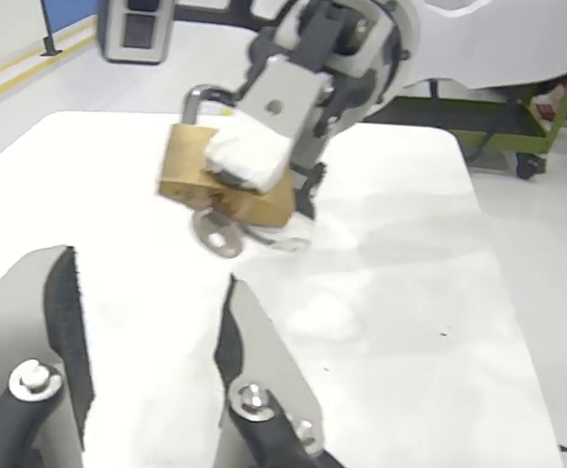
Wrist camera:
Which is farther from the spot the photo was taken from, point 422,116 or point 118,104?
Point 118,104.
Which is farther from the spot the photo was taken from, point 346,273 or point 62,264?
Point 346,273.
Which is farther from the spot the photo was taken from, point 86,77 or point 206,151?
Point 86,77.
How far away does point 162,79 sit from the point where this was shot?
About 9.4 feet.
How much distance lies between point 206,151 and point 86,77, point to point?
About 10.3 feet.
